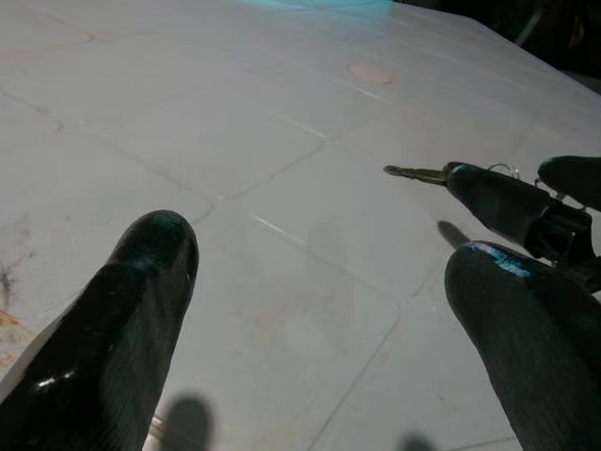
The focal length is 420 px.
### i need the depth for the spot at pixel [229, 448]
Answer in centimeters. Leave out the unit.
13.8

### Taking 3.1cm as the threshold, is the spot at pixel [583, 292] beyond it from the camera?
Yep.

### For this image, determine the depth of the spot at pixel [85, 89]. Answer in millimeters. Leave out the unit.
286

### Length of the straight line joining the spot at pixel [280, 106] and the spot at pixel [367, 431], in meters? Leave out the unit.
0.249

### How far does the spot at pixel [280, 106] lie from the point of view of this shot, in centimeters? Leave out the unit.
33.0

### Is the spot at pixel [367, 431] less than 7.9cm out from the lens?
Nope.

